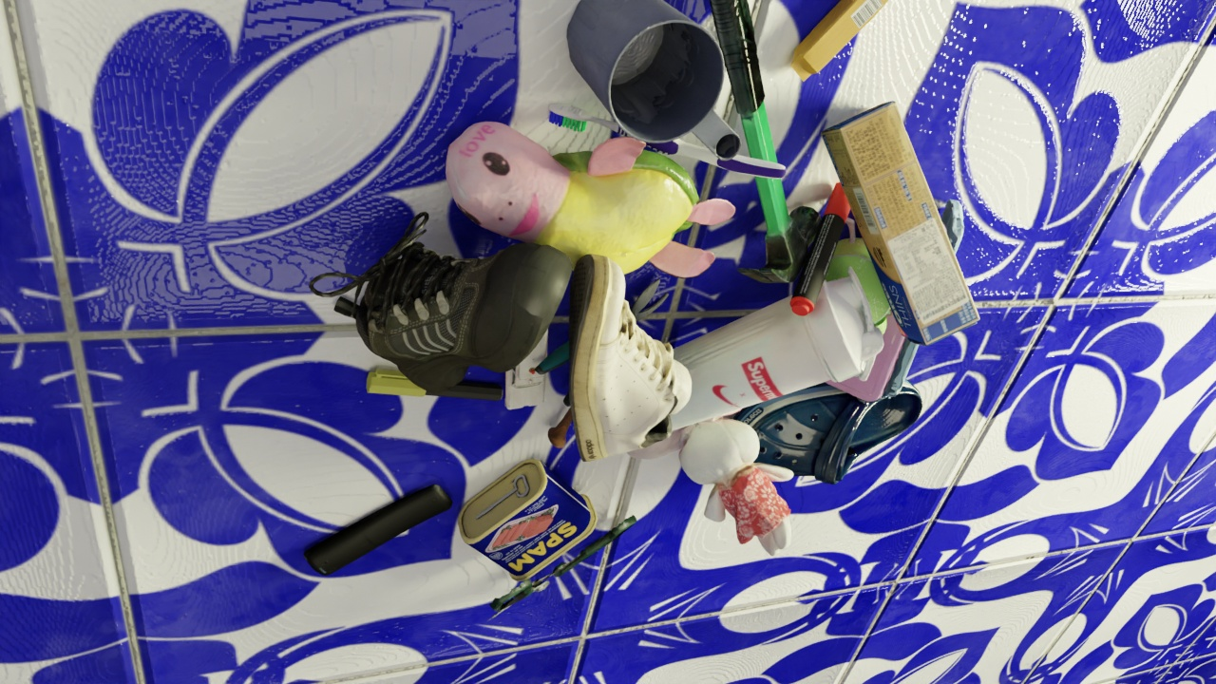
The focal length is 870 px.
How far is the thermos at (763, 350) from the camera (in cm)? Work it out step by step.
Edge pixels: (670, 424), (883, 336)
Physical span across the view ≈ 21.5 cm
Span in pixels = √((883 - 670)² + (424 - 336)²) = 230 px
Depth = focal length · physical span / span in pixels = 870 · 21.5 / 230 = 81.3 cm
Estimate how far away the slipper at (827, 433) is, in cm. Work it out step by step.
Edge pixels: (757, 459), (922, 405)
Physical span across the view ≈ 19.1 cm
Span in pixels = √((922 - 757)² + (459 - 405)²) = 174 px
Depth = focal length · physical span / span in pixels = 870 · 19.1 / 174 = 95.5 cm
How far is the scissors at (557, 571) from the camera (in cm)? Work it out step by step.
Edge pixels: (492, 609), (637, 520)
Physical span across the view ≈ 18.2 cm
Span in pixels = √((637 - 492)² + (609 - 520)²) = 170 px
Depth = focal length · physical span / span in pixels = 870 · 18.2 / 170 = 93.1 cm
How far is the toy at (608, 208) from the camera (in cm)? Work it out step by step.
Edge pixels: (446, 150), (730, 219)
Physical span across the view ≈ 23.0 cm
Span in pixels = √((730 - 446)² + (219 - 150)²) = 292 px
Depth = focal length · physical span / span in pixels = 870 · 23.0 / 292 = 68.5 cm
